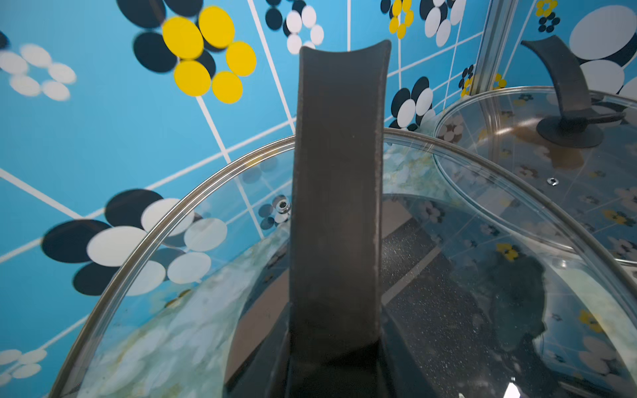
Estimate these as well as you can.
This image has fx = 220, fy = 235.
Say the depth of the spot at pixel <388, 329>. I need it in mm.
I'd estimate 76mm.
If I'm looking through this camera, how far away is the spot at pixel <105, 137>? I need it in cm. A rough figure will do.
The spot at pixel <105, 137> sits about 22cm away.
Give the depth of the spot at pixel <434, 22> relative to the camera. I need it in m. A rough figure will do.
I'd say 0.41m.
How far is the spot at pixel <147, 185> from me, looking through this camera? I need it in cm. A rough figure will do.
About 27cm.
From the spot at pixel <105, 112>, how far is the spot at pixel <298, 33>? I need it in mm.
My estimate is 224mm.
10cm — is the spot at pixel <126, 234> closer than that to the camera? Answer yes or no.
no
